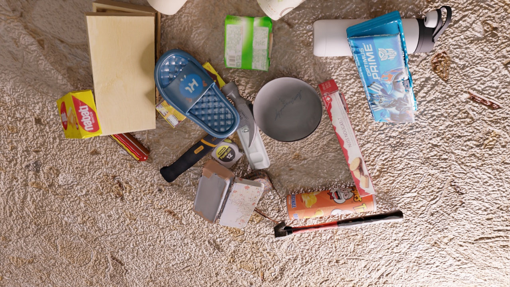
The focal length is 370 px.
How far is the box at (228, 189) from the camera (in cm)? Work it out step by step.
Opposite edges: (198, 183), (253, 210)
Real span: about 15.2 cm
Span in the image = sqrt((253 - 198)^2 + (210 - 183)^2) = 61 px
Depth = focal length * real span / span in the image = 370 * 15.2 / 61 = 92.2 cm
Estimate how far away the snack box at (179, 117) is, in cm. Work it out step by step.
Opposite edges: (162, 117), (216, 71)
Real span: about 15.2 cm
Span in the image = sqrt((216 - 162)^2 + (117 - 71)^2) = 71 px
Depth = focal length * real span / span in the image = 370 * 15.2 / 71 = 79.2 cm
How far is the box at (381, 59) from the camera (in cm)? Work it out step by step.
Opposite edges: (372, 18), (392, 122)
Real span: about 19.9 cm
Span in the image = sqrt((392 - 372)^2 + (122 - 18)^2) = 106 px
Depth = focal length * real span / span in the image = 370 * 19.9 / 106 = 69.5 cm
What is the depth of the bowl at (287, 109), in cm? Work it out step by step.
Opposite edges: (253, 109), (322, 109)
Real span: about 15.0 cm
Span in the image = 322 - 253 = 69 px
Depth = focal length * real span / span in the image = 370 * 15.0 / 69 = 80.4 cm
